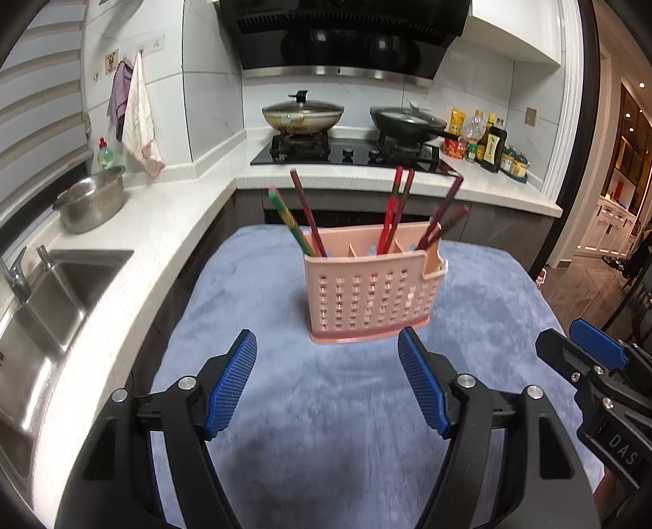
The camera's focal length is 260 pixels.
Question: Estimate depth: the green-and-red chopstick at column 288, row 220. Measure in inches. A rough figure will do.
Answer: Its depth is about 9 in.

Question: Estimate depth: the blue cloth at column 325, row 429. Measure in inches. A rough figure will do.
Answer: Its depth is about 10 in.

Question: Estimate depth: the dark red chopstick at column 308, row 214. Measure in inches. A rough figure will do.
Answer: Its depth is about 12 in.

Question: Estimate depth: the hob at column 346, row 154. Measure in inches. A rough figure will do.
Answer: Its depth is about 32 in.

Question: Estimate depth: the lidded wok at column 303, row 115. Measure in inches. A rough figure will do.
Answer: Its depth is about 30 in.

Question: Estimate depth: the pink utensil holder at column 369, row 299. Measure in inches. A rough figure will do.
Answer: Its depth is about 12 in.

